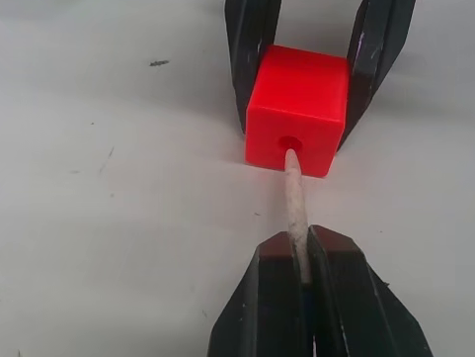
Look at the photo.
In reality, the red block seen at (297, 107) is 3 centimeters wide.
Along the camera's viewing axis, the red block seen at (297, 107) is 11 centimeters out.
